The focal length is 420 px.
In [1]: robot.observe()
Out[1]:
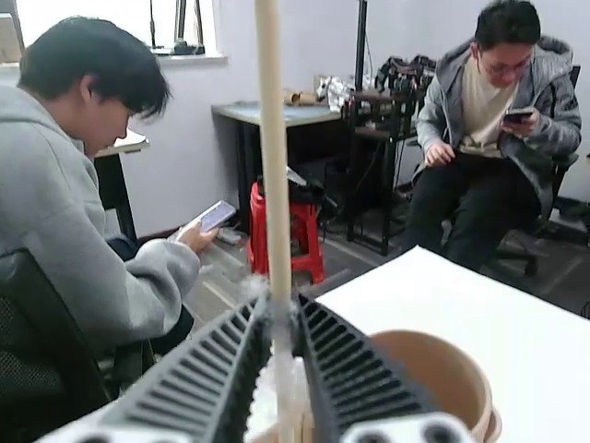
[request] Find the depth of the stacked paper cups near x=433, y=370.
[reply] It's roughly 0.238 m from the lens.
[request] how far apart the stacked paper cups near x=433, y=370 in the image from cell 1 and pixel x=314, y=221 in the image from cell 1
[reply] approx 1.684 m
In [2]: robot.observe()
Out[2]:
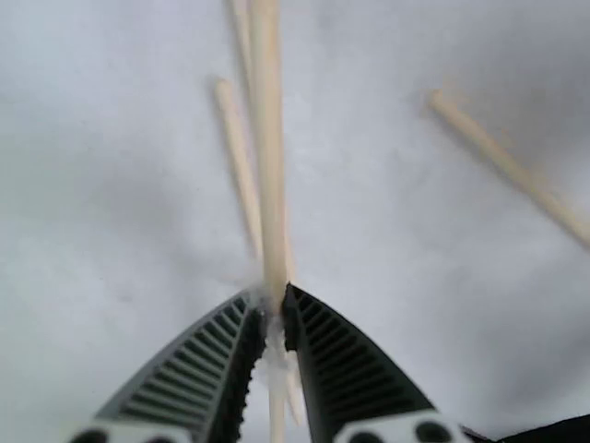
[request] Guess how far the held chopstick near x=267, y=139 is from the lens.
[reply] 0.148 m, roughly.
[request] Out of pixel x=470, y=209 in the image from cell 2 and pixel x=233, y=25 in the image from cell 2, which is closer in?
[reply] Pixel x=233, y=25 in the image from cell 2, it seems.
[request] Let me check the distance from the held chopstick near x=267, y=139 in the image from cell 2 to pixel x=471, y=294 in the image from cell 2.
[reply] It's about 0.118 m.
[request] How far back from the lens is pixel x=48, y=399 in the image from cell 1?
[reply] 0.512 m from the camera.
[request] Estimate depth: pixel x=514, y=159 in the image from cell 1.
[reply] Depth: 1.345 m.
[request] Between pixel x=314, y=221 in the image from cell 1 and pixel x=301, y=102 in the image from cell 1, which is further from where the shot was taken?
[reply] Pixel x=301, y=102 in the image from cell 1 sits farther back.
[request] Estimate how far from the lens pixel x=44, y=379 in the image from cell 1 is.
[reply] Pixel x=44, y=379 in the image from cell 1 sits about 0.489 m away.
